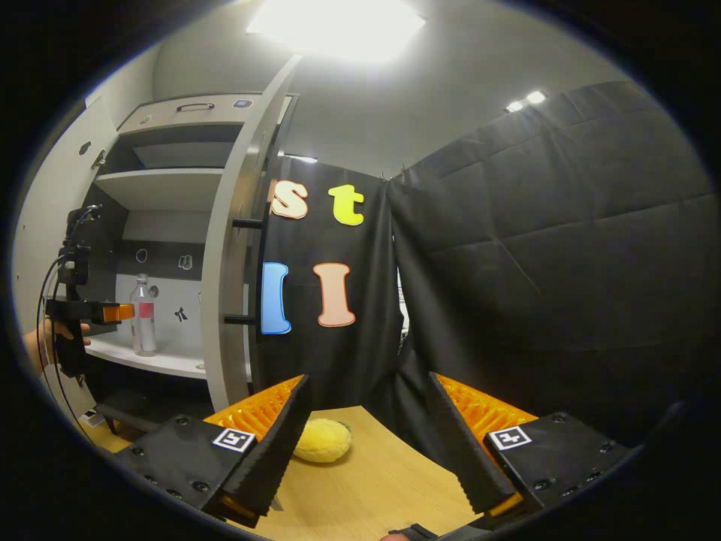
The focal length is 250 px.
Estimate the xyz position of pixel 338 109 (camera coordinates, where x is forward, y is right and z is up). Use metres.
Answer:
(1.325, -0.166, 1.288)

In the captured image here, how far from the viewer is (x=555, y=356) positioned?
1.499ft

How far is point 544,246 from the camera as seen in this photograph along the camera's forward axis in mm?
528

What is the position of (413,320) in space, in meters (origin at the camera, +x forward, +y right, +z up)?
(1.016, 0.232, -0.249)

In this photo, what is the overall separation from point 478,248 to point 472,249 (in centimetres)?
2.1

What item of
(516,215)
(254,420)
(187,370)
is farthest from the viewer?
(516,215)

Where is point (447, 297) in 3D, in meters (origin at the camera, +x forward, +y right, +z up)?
(0.849, 0.327, -0.112)

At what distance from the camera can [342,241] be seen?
3.593 ft

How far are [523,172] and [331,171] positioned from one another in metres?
0.95

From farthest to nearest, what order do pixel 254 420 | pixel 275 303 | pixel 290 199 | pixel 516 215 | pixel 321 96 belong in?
pixel 321 96
pixel 290 199
pixel 275 303
pixel 516 215
pixel 254 420

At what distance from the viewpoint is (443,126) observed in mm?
1502

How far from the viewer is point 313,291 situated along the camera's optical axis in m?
0.97

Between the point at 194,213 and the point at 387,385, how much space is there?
1.11m

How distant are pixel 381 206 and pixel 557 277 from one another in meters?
0.97

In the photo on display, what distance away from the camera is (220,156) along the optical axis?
0.53 meters

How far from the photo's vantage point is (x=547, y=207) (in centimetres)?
51.5

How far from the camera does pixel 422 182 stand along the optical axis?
1.04 meters

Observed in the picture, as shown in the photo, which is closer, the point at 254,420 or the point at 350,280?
the point at 254,420

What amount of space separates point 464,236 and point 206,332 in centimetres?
83.2

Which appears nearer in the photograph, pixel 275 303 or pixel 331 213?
pixel 275 303

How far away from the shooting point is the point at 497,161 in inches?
26.57

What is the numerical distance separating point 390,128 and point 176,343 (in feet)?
6.14

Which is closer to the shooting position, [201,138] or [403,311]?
[201,138]
